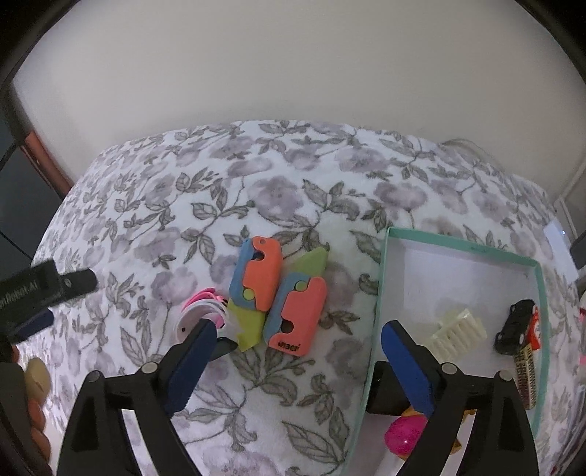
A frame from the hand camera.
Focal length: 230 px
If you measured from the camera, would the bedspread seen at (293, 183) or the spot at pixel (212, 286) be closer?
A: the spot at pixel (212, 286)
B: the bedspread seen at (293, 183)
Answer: A: the spot at pixel (212, 286)
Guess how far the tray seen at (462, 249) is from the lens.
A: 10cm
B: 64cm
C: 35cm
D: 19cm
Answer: D: 19cm
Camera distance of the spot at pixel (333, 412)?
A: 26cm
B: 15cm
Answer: B: 15cm
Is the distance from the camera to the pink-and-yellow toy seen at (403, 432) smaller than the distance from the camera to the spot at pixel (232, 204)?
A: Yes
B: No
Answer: A: Yes
